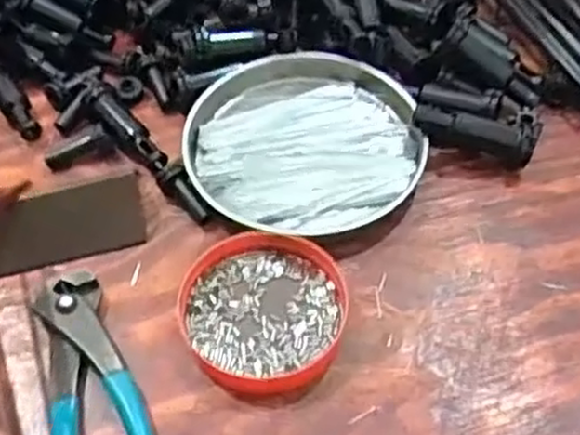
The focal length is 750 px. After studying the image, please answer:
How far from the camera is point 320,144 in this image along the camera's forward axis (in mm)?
439

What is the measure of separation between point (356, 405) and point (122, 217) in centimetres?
15.8

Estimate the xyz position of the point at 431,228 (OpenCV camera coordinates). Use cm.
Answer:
(7.6, 0.6, 40.6)

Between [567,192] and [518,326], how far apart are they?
9.3cm

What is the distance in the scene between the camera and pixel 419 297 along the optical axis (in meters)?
0.378

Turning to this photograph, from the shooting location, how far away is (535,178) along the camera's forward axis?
1.400 ft

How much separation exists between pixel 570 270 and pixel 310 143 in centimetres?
15.8

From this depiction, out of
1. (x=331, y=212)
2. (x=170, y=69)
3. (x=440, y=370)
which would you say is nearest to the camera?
(x=440, y=370)

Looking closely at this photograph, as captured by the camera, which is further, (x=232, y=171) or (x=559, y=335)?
(x=232, y=171)

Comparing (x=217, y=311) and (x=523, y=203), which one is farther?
(x=523, y=203)

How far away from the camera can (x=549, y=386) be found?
35.2 cm

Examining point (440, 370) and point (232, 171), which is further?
point (232, 171)

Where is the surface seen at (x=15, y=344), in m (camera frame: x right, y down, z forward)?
(-0.136, 0.063, 0.366)

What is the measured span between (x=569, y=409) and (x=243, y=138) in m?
0.226

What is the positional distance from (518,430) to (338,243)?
12.6 cm

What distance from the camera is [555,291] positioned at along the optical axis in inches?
15.03

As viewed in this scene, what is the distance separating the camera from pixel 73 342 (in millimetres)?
351

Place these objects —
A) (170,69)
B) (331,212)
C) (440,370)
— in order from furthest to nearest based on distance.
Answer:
(170,69) → (331,212) → (440,370)

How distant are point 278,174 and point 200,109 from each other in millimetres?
66

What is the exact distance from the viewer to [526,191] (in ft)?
1.386

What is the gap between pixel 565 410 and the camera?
0.344 meters

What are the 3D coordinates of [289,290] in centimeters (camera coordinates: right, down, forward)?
(0.0, 3.7, 37.6)

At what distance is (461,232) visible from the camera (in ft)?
1.326
